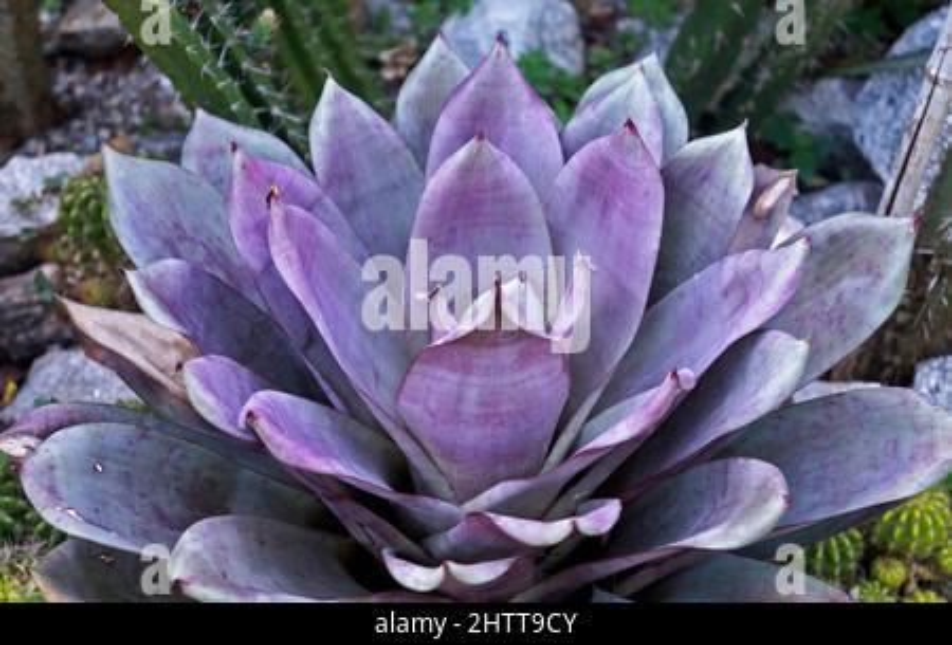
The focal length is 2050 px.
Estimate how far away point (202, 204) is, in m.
1.323
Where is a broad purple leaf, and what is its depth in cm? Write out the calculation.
Position in the image: (612, 244)
Edge pixels: (582, 407), (618, 130)
Size in pixels = sqrt((618 - 582)^2 + (407 - 130)^2) = 279 px
Real size: about 17.1 cm
Distance from the camera = focal length * real size / size in pixels = 2050 * 17.1 / 279 = 125.6 cm
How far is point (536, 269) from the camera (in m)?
1.265
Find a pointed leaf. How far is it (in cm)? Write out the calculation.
Position in the image: (707, 318)
Edge pixels: (599, 402), (807, 246)
Size in pixels = sqrt((807 - 599)^2 + (402 - 246)^2) = 260 px
Real size: about 15.6 cm
Distance from the camera = focal length * real size / size in pixels = 2050 * 15.6 / 260 = 123.0 cm
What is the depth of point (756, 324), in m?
1.196
